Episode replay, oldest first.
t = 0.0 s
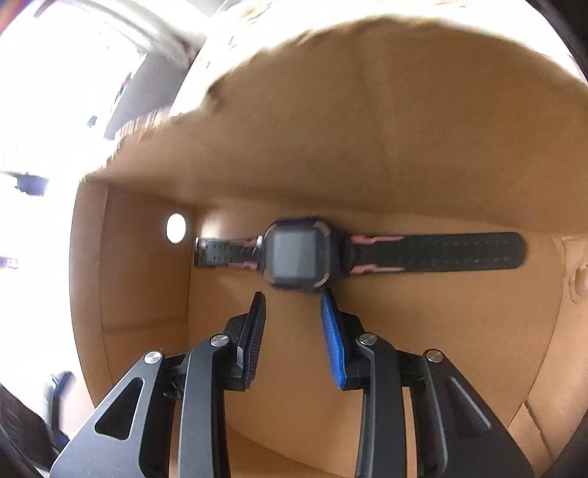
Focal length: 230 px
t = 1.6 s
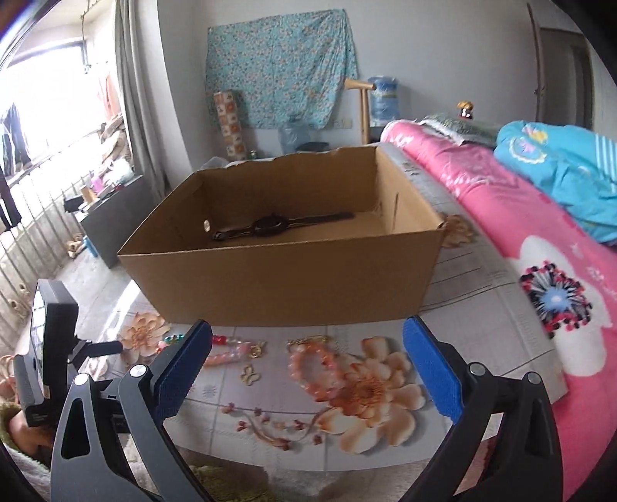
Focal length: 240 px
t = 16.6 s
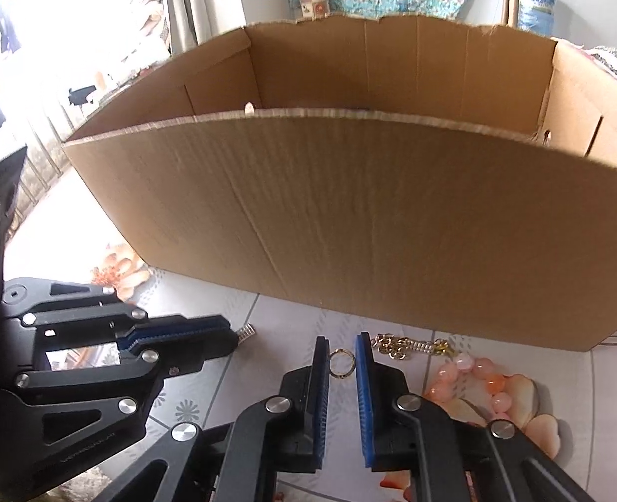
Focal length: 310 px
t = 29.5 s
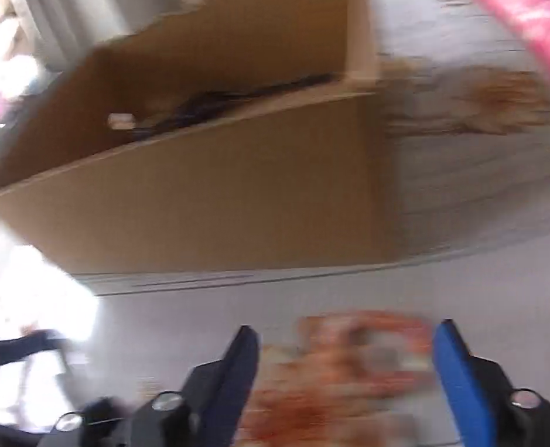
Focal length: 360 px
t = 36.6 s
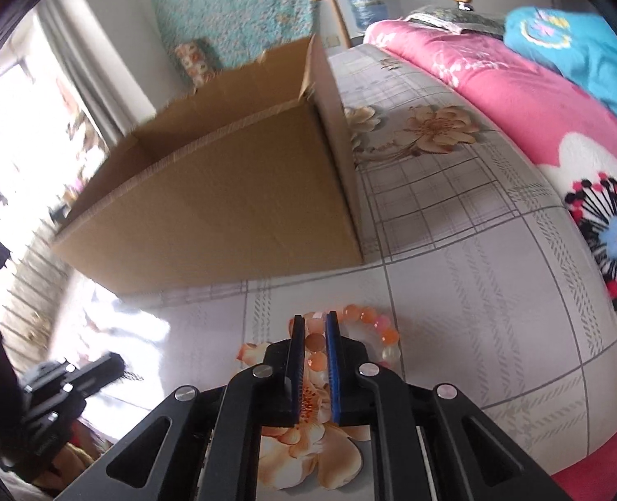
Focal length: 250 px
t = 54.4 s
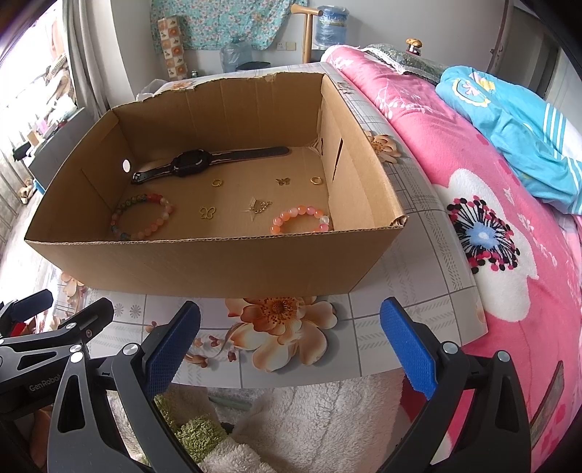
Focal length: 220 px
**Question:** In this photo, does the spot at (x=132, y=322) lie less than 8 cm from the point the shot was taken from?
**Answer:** No

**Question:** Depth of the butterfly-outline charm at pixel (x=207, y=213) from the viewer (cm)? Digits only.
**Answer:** 23.7

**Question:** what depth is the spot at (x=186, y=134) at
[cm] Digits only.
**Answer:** 26.2

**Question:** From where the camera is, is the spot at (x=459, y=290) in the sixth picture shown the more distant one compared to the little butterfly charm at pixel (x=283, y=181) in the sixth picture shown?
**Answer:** No

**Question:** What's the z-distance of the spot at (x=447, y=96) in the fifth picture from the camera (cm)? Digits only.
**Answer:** 21.6

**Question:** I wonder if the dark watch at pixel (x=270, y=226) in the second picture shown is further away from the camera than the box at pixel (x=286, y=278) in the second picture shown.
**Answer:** Yes

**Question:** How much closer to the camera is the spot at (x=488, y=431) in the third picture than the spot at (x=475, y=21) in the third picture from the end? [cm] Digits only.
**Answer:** 24.9

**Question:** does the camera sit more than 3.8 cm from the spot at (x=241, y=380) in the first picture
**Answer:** Yes

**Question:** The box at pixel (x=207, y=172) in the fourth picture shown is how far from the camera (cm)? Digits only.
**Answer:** 15.8

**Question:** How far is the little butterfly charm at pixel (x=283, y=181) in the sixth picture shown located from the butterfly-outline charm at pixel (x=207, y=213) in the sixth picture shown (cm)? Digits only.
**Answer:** 9.6

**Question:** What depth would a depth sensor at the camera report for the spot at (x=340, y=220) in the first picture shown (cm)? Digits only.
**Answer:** 14.1

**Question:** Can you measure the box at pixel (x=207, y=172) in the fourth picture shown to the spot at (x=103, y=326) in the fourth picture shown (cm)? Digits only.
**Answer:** 17.2

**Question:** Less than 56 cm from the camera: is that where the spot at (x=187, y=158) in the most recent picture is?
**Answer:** Yes

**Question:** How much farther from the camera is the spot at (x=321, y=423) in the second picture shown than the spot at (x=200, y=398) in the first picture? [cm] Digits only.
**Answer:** 10.8

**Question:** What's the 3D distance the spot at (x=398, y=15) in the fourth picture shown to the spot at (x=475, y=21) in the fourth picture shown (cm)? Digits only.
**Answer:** 11.3

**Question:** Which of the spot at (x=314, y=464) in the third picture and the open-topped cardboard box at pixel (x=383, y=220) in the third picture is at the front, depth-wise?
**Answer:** spot at (x=314, y=464) in the third picture

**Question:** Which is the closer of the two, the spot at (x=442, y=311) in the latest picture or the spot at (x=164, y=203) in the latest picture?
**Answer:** spot at (x=442, y=311) in the latest picture

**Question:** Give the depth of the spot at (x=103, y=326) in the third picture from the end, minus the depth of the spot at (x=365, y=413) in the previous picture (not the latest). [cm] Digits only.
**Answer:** 18.4

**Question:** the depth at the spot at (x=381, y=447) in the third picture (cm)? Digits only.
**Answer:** 6.5

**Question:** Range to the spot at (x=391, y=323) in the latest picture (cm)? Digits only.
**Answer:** 9.4

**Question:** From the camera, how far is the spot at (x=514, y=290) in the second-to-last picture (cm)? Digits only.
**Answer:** 10.2

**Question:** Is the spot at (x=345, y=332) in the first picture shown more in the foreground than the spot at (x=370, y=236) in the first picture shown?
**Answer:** Yes

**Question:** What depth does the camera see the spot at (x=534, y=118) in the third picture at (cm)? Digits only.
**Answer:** 20.8

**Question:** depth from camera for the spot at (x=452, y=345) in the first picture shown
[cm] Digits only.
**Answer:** 10.3

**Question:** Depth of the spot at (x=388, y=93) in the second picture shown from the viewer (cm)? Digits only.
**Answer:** 146.6

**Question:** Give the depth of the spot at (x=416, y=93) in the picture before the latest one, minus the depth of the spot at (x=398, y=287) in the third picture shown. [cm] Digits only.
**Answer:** 12.2

